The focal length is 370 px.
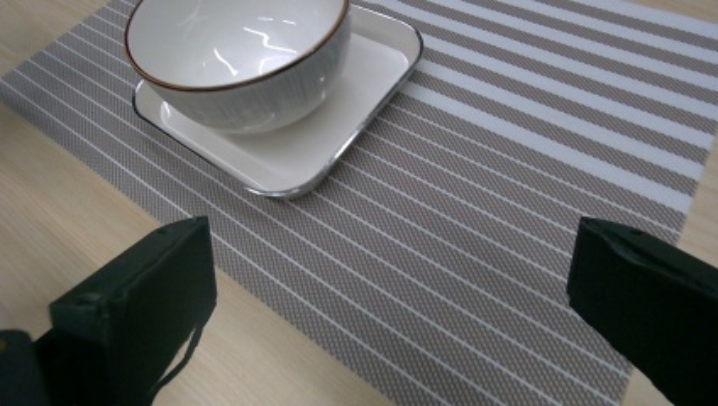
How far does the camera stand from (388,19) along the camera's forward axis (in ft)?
0.812

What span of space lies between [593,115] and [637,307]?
183mm

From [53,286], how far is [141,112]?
113 mm

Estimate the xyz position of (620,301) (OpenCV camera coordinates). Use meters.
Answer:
(0.052, 0.020, 0.073)

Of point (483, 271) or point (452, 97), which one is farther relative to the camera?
point (452, 97)

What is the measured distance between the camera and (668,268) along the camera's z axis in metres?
0.064

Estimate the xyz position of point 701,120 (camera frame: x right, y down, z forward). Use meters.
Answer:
(0.193, -0.046, 0.206)

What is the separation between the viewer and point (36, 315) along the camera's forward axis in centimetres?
19.3

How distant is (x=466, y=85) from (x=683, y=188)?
128mm

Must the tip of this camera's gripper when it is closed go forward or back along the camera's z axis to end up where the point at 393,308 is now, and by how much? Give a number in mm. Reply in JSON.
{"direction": "forward", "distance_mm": 63}

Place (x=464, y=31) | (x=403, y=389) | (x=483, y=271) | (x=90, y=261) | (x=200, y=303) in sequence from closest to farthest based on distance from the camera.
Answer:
(x=200, y=303) < (x=403, y=389) < (x=483, y=271) < (x=90, y=261) < (x=464, y=31)

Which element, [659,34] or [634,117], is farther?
[659,34]

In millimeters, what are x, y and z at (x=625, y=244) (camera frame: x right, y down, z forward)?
(53, 8, 72)

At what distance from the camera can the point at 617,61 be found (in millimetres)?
233

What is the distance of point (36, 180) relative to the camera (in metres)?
0.236

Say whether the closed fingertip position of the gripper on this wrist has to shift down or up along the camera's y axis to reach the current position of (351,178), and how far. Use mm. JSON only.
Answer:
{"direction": "up", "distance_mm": 20}

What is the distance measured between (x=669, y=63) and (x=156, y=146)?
32.9cm

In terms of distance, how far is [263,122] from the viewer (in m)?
0.188

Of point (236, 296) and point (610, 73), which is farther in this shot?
point (610, 73)

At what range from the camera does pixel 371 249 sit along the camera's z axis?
19.0 cm

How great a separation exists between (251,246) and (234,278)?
0.062 feet

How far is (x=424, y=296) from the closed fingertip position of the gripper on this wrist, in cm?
7.8

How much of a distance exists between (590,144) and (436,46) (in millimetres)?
119

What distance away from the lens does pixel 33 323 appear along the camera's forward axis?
190 mm

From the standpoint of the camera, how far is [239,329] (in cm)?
17.8

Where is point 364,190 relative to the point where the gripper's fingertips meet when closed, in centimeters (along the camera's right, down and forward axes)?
(-0.5, -1.3, 9.4)

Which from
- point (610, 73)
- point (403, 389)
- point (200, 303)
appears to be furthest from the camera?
point (610, 73)
